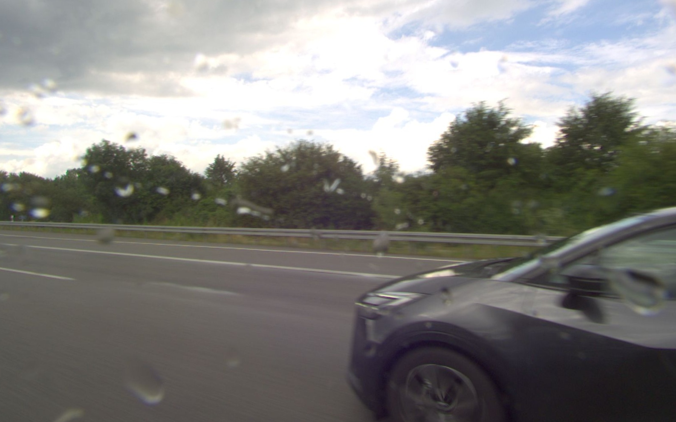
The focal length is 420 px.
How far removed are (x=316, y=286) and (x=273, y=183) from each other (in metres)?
24.8

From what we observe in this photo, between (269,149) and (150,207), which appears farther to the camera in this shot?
(150,207)

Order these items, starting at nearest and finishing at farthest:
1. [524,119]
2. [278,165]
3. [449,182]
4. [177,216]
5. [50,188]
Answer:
[449,182] → [524,119] → [278,165] → [177,216] → [50,188]

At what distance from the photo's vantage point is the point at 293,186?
33.3m

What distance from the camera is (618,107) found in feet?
96.1

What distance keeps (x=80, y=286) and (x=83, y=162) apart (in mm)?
39934

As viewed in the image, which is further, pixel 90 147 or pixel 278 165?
pixel 90 147

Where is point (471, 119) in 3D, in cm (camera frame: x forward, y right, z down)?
(3033, 962, -637)

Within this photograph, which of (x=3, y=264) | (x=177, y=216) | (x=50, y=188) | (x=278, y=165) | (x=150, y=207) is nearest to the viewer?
(x=3, y=264)

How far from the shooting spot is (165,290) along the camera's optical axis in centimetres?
804

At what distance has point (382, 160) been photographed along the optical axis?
1234 inches

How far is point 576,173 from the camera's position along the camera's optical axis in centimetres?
2964

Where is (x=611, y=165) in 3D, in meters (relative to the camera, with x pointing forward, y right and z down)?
(28.95, 18.74, -3.02)

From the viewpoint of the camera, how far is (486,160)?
1106 inches

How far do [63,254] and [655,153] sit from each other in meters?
27.3

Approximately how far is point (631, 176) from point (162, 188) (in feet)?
137

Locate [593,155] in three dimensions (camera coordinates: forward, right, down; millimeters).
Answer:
(29978, 18132, -3821)

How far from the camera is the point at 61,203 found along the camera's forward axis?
53.5 m

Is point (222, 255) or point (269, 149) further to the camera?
point (269, 149)

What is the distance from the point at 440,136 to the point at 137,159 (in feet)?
109

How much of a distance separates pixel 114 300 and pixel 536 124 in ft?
91.5

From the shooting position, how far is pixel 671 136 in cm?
2297

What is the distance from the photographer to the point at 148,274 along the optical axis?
32.9 ft
